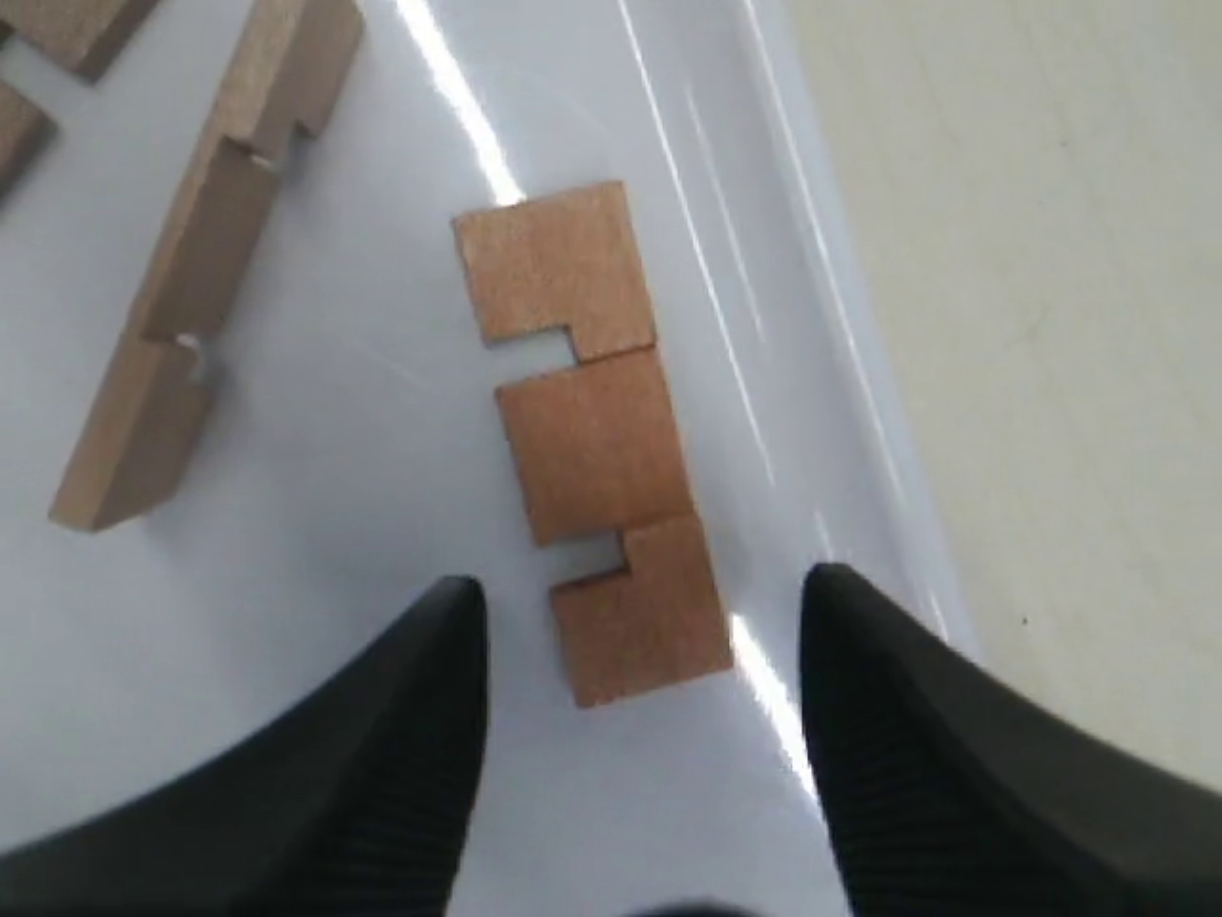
how far away is the flat stick at 594,436 from the camera in this shot
No need to be exact.

14 cm

